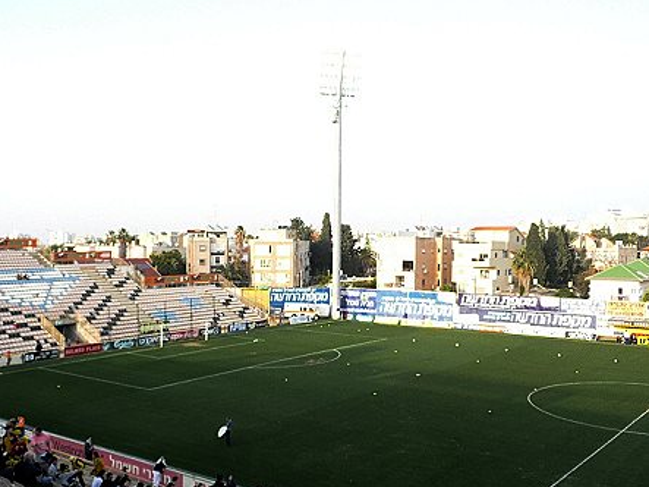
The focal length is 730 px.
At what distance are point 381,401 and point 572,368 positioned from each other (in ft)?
40.1

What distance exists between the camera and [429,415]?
2493cm

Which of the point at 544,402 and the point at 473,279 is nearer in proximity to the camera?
the point at 544,402

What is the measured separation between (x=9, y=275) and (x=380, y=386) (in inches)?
1030

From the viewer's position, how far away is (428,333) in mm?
47412

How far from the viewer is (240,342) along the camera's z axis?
42656mm

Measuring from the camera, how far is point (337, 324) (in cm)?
5149

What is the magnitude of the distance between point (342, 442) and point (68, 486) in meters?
9.28

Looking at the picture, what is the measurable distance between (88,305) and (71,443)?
27.4m

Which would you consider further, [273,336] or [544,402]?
[273,336]

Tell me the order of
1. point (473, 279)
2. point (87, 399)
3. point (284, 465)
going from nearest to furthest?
point (284, 465), point (87, 399), point (473, 279)

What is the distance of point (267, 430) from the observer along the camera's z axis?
22.7 m

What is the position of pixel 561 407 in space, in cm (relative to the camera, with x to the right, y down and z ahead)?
(857, 592, 2674)

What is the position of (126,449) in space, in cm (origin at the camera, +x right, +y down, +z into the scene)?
(-556, 579, 2010)

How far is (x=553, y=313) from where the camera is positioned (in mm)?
47013

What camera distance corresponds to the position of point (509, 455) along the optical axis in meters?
20.4

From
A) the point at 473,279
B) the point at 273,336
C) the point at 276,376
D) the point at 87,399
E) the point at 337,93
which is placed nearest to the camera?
the point at 87,399

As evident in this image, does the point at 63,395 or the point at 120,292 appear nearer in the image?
the point at 63,395

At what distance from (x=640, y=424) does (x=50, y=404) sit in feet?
66.3

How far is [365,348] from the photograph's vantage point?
134ft

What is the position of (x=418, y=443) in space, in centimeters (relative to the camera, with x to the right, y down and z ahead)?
(274, 588, 2145)

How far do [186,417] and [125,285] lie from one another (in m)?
26.9

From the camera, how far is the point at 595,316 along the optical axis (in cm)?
4562
